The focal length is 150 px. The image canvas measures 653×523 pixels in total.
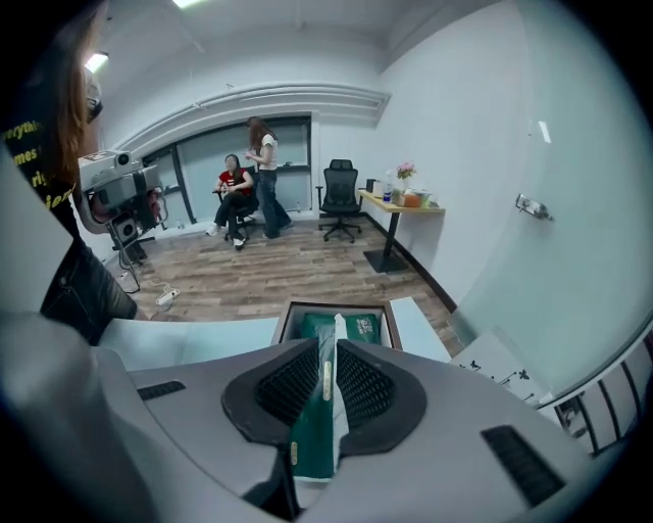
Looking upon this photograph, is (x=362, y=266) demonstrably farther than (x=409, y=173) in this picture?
Yes

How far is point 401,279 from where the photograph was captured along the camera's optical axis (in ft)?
5.28

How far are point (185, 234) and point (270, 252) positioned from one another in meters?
2.23

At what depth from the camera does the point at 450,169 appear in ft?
3.32

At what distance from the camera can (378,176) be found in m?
2.27

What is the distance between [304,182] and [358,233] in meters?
1.43

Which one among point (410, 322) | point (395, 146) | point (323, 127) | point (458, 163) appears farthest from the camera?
point (323, 127)

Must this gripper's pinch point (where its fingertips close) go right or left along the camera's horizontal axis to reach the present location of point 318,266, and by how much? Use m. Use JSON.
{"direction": "left", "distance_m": 0.098}

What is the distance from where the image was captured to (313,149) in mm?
2197

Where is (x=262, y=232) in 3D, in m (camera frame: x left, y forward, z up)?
(1.085, 2.436, 0.498)

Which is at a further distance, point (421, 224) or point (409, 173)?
point (421, 224)

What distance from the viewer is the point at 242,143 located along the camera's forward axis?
208.7 centimetres

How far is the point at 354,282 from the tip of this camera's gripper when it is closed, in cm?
150.5

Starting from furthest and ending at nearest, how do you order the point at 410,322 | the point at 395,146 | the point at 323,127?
the point at 323,127 > the point at 395,146 > the point at 410,322

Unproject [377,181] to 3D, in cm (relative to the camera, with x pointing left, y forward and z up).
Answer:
(-44.4, 126.9, 73.2)

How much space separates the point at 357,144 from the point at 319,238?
176.3cm

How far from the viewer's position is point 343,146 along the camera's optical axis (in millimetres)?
2230

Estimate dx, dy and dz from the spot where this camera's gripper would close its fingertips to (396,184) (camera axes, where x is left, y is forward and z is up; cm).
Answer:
(-60.9, 110.3, 73.8)

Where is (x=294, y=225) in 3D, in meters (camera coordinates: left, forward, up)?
(0.593, 2.656, 0.656)

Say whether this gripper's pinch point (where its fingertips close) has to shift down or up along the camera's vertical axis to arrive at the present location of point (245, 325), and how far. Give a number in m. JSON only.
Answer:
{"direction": "down", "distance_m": 0.152}

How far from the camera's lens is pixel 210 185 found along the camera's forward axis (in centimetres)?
237.3

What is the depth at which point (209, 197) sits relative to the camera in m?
2.50

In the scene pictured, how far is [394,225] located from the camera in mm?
1587

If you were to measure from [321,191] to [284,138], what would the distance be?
117.9 cm

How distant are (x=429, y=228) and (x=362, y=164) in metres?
1.76

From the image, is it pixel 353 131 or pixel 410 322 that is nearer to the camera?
pixel 410 322

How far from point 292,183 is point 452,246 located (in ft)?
8.87
